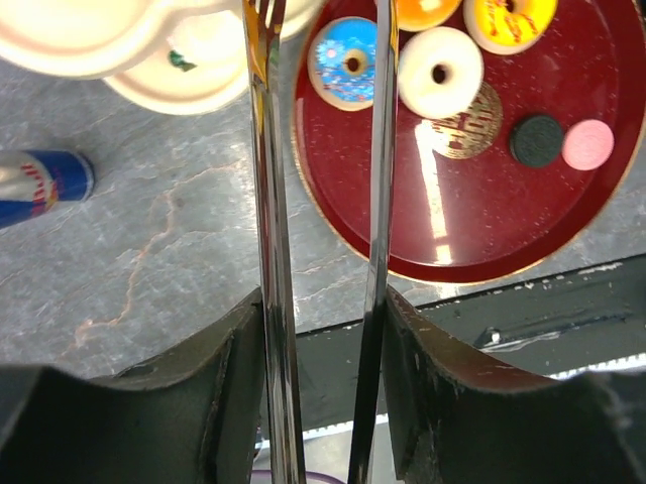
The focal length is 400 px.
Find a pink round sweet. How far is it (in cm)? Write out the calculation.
Location: (588, 143)
Opposite edges: (563, 145), (613, 145)
Span in pixels = 613 - 563 = 50 px
Actual span ≈ 4.6 cm
Distance from the camera = focal length × actual span / span in pixels = 400 × 4.6 / 50 = 36.8 cm
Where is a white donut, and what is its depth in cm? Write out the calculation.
Location: (440, 61)
Opposite edges: (440, 27), (440, 117)
Span in pixels = 117 - 27 = 90 px
Actual span ≈ 6.7 cm
Distance from the camera = focal length × actual span / span in pixels = 400 × 6.7 / 90 = 29.8 cm
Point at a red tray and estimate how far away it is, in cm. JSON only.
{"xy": [476, 219], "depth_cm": 37.7}
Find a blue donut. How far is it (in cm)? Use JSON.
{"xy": [350, 35], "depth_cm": 30.0}
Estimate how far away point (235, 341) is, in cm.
9.2
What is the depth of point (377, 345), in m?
0.123
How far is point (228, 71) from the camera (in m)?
0.326
